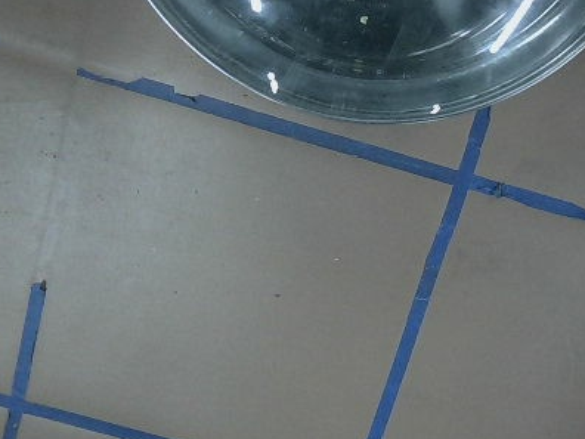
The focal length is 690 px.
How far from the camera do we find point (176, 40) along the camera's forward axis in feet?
1.400

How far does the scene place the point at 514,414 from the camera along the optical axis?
1.533 ft

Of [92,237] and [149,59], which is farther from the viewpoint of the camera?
[92,237]

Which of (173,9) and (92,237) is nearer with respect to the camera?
(173,9)

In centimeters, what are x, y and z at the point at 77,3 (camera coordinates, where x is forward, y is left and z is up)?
(42.7, 12.9, 13.1)

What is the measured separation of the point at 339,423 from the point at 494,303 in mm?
137

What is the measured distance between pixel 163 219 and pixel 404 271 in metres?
0.161

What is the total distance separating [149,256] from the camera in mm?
463

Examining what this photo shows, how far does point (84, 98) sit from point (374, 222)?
0.648ft

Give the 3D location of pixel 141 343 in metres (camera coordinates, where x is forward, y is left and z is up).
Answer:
(0.479, 0.102, -0.084)

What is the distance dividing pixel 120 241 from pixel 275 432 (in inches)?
6.67

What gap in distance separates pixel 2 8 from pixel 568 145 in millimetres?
358

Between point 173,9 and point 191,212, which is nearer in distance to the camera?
point 173,9

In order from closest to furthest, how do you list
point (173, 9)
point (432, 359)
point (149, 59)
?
point (173, 9)
point (149, 59)
point (432, 359)

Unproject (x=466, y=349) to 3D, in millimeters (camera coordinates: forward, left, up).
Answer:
(459, -118, -88)

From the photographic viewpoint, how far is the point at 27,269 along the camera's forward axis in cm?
47.3

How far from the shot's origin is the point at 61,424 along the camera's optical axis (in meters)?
0.500

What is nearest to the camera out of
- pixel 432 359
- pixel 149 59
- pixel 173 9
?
pixel 173 9

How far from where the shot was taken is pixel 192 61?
0.429 metres

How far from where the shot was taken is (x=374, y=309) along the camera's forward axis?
45.8cm

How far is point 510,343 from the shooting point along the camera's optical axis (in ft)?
1.493

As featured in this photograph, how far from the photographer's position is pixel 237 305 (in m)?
0.466

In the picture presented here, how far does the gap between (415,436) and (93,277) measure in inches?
9.66
